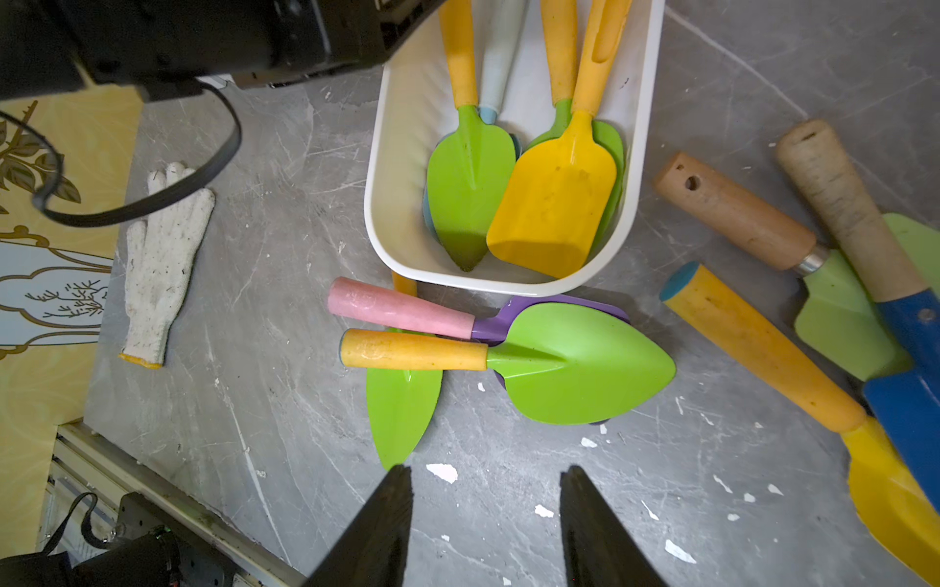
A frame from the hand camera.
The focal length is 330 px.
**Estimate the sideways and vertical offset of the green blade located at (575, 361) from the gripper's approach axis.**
right by 6 cm and down by 4 cm

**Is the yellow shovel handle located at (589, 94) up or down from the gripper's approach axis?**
up

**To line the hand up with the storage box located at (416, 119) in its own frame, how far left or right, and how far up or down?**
left by 4 cm and up by 9 cm

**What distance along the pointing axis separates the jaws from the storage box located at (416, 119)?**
approximately 20 cm

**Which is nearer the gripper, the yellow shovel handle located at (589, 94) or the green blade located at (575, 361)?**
the green blade

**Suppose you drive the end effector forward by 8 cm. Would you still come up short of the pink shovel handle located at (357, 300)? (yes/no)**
yes

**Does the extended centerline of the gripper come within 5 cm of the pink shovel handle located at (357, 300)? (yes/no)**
no

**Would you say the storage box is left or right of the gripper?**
left

